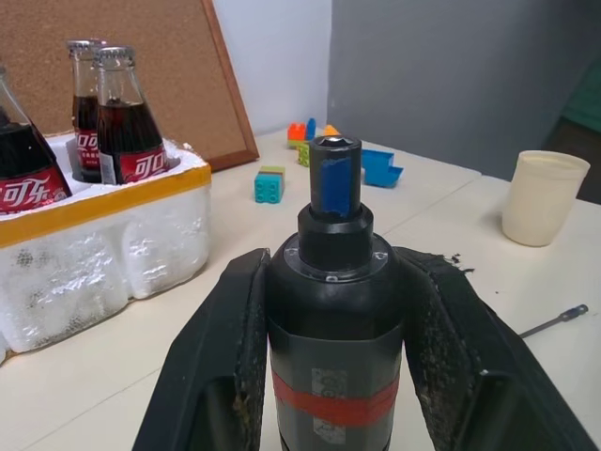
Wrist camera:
How far away does the cream cup sit from the point where this was shot? Reply in plain English.
Answer: It's about 356 mm away.
What is the longest measurement of the cream cup? Reply in plain English.
Answer: Somewhere around 99 mm.
